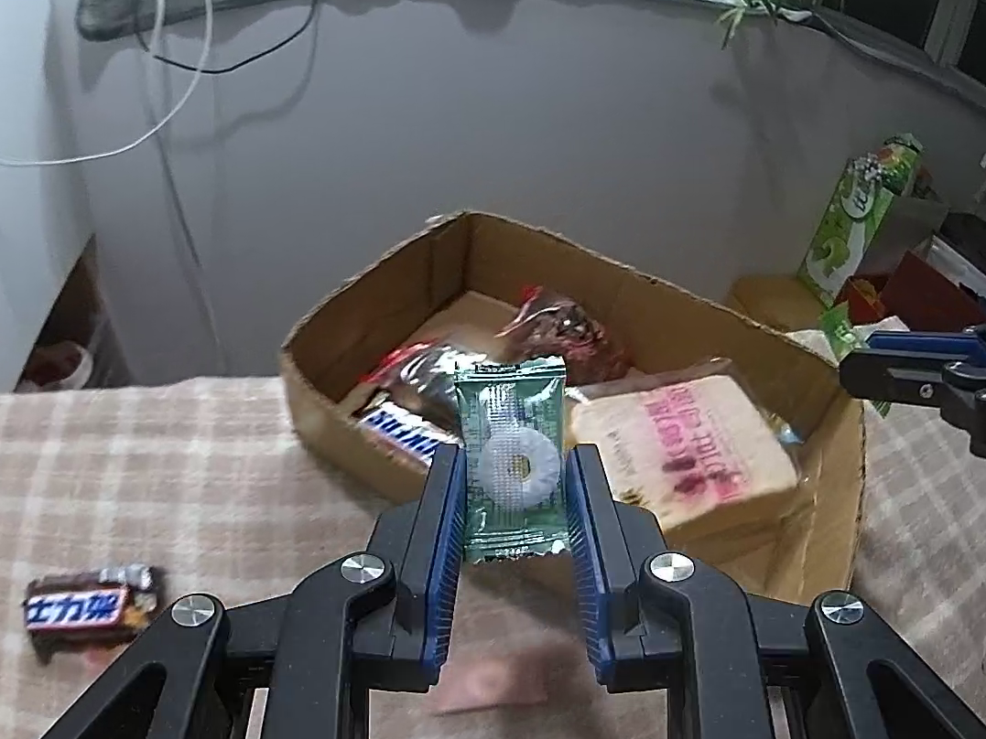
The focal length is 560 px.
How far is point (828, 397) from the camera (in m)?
0.281
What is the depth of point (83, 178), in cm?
52.2
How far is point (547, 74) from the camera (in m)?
0.599
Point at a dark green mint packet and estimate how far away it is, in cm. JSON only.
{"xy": [510, 457], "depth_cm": 11.8}
